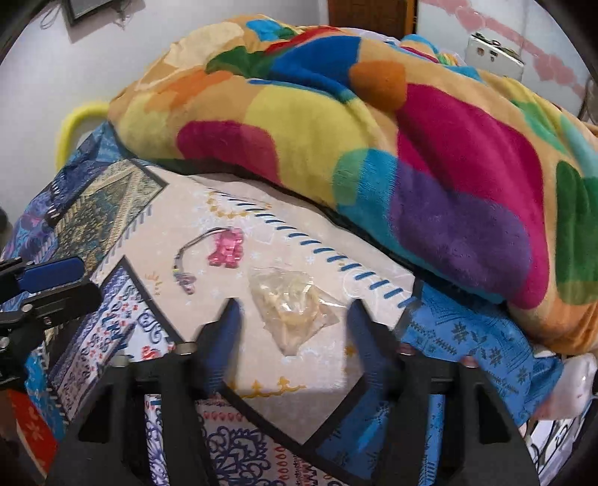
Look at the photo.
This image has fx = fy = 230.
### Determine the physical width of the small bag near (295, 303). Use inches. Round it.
2

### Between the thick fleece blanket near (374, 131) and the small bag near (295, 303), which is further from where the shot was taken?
thick fleece blanket

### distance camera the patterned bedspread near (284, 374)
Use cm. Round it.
11

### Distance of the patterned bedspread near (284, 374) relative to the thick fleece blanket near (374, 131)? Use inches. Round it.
7

